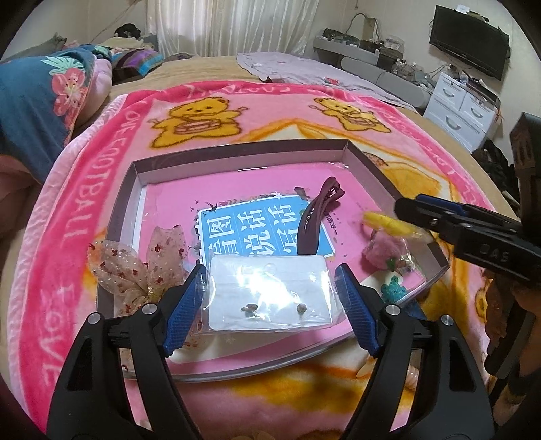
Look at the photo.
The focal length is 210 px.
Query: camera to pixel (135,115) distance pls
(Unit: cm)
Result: 36.5
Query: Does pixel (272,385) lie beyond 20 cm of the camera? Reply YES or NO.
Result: NO
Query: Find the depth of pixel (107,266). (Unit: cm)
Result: 11.6
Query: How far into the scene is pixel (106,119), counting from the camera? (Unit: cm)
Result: 33.0
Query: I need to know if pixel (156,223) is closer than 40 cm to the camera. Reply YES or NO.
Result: YES
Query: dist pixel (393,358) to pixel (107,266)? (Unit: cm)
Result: 17.4
